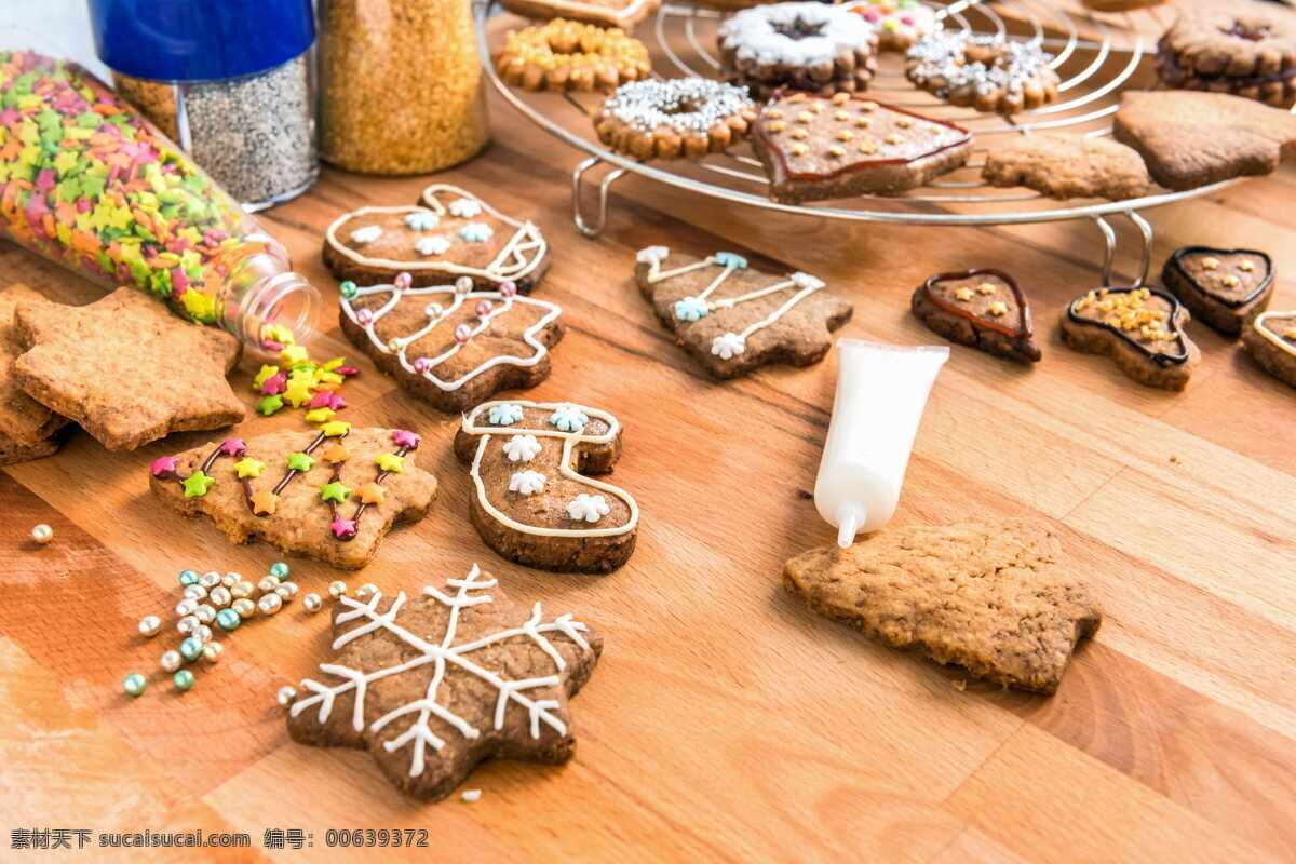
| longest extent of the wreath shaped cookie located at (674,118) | 2.0 inches. |
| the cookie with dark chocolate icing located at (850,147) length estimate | 2.7 inches. |
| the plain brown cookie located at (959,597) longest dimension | 3.2 inches. |
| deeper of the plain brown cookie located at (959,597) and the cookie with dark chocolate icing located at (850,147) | The cookie with dark chocolate icing. |
